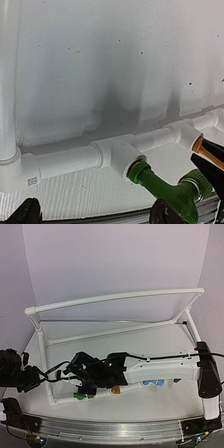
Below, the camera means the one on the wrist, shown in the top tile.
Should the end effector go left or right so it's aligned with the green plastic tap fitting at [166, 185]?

My answer: right.

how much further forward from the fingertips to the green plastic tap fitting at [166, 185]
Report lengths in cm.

9 cm ahead.

